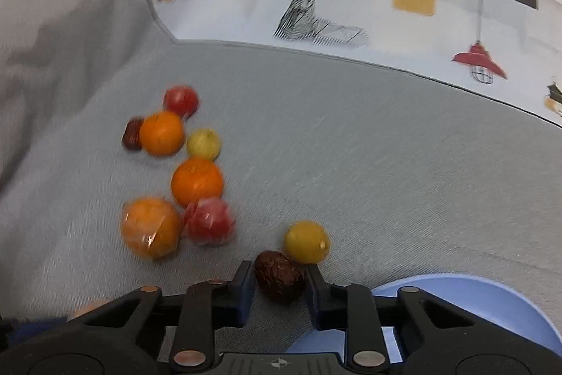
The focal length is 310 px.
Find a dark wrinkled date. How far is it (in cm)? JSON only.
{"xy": [278, 280], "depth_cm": 15.2}
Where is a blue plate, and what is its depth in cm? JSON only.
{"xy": [487, 304], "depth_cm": 13.4}
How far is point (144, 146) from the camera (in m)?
0.233
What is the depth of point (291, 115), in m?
0.263
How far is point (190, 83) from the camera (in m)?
0.302
